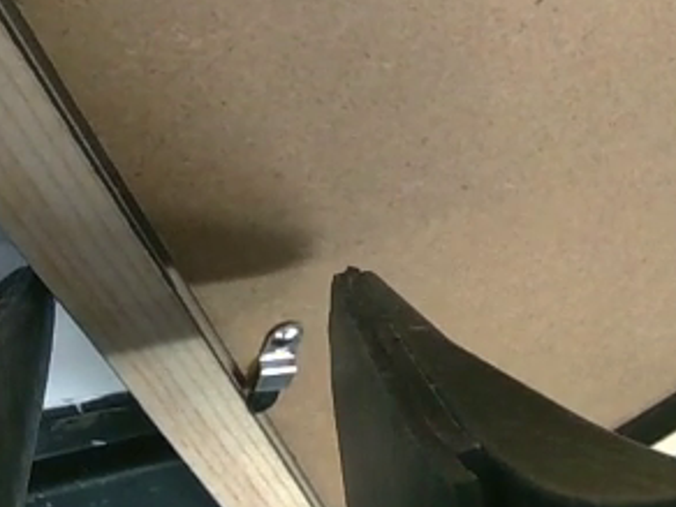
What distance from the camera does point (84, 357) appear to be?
17.1cm

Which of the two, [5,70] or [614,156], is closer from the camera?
[5,70]

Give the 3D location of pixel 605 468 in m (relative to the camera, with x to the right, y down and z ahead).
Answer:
(0.020, 0.016, 0.073)

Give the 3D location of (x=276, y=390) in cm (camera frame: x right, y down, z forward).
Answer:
(-1.2, 2.6, 17.9)

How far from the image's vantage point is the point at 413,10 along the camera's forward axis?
0.139 m

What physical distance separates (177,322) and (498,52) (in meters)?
0.070

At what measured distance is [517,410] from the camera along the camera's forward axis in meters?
0.090

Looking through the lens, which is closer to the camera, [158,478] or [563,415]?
[563,415]

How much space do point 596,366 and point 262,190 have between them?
122 millimetres

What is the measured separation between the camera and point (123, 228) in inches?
5.05

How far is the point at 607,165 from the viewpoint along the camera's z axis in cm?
18.6

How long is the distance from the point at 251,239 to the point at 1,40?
61 millimetres

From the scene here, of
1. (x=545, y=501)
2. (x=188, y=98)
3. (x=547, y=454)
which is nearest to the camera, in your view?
(x=545, y=501)

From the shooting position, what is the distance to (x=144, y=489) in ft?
0.687

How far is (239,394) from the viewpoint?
0.166 meters

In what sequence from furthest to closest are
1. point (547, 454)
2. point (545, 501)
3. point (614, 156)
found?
point (614, 156), point (547, 454), point (545, 501)

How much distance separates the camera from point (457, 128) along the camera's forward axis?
6.30 inches

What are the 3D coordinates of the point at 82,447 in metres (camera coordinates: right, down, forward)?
(-0.054, 0.041, 0.190)

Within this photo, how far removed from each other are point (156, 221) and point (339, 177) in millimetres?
32

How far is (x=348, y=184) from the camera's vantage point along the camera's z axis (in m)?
0.156

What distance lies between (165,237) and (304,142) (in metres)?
0.027

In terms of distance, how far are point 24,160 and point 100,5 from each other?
0.023 meters

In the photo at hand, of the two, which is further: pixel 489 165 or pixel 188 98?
pixel 489 165
